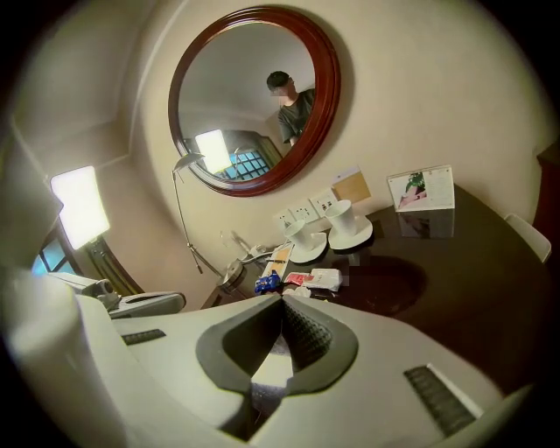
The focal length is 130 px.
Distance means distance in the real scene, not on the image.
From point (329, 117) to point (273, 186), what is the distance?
0.29 metres

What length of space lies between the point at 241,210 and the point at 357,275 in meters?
0.56

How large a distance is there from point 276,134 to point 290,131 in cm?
5.2

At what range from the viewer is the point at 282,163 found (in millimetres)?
422

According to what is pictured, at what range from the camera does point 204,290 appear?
108.7 cm

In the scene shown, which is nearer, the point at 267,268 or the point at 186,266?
the point at 267,268

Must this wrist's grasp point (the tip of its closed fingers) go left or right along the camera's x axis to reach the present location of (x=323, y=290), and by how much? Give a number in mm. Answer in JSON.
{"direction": "right", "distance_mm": 109}

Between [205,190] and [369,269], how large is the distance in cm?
79.0

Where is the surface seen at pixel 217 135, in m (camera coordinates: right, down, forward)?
(-0.262, -0.376, 0.450)

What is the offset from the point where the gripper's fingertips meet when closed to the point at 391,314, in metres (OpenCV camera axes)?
(0.193, 0.095, 0.052)

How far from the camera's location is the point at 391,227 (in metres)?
0.30

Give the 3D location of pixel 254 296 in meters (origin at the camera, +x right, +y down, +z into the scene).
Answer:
(-0.095, 0.247, 0.432)

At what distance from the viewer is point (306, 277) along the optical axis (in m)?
0.35

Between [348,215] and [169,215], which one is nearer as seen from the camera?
[348,215]

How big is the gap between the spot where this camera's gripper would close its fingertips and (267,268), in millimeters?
450

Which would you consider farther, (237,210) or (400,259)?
(237,210)

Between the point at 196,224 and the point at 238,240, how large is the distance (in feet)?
1.28

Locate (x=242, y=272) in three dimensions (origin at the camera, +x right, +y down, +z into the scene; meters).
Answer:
(-0.195, 0.234, 0.639)

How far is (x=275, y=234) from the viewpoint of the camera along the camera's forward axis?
0.64 meters

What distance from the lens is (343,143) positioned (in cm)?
33.8

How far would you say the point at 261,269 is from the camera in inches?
22.09

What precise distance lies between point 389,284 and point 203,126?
0.81m

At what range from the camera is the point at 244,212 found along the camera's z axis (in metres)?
0.63

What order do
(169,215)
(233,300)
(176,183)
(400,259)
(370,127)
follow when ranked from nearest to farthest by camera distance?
1. (400,259)
2. (370,127)
3. (233,300)
4. (176,183)
5. (169,215)

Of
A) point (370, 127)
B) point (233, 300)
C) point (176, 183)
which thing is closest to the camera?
point (370, 127)

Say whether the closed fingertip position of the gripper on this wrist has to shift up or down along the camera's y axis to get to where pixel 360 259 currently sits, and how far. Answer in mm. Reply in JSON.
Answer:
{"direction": "down", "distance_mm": 29}

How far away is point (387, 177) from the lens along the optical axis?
0.34m
